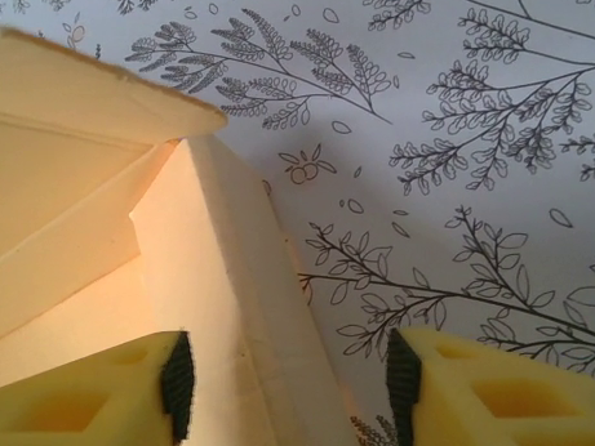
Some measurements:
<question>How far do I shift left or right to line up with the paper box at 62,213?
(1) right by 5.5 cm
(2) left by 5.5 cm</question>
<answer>2</answer>
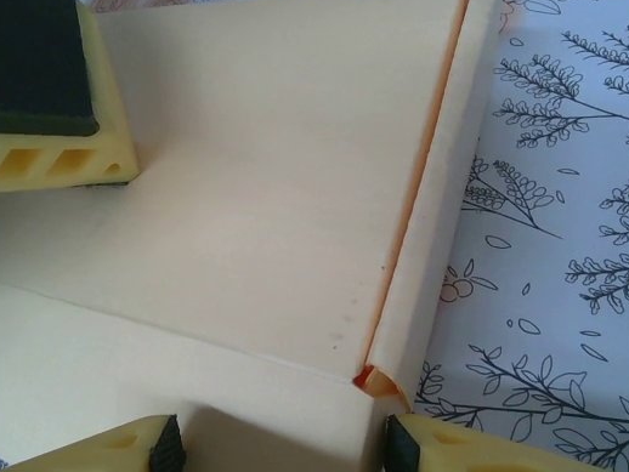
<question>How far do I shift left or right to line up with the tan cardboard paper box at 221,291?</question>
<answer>left by 1.4 cm</answer>
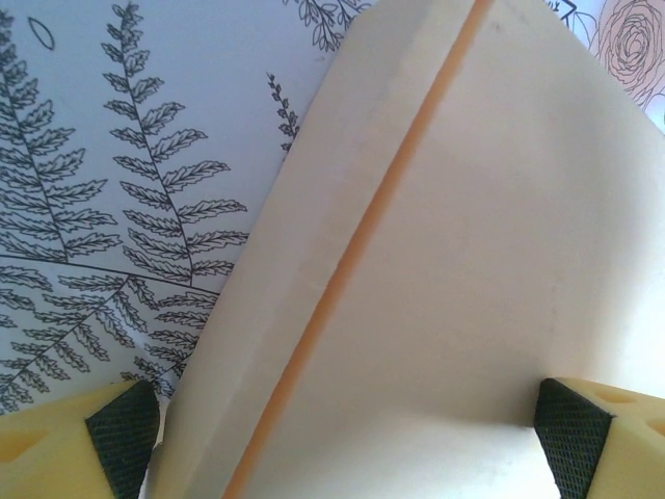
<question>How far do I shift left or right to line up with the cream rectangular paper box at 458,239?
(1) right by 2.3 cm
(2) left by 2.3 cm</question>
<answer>1</answer>
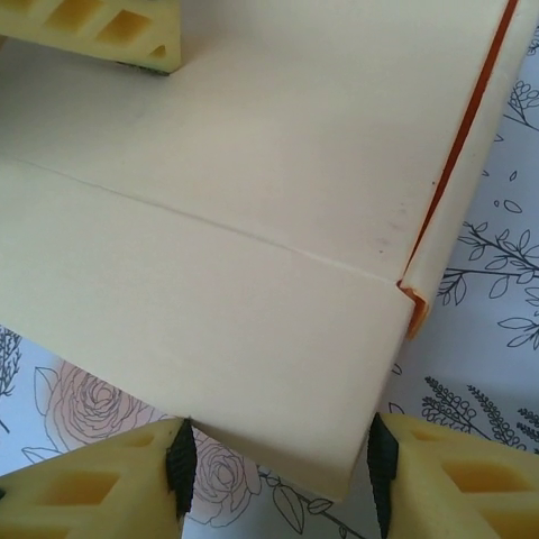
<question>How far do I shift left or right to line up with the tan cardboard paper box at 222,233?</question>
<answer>left by 1.4 cm</answer>
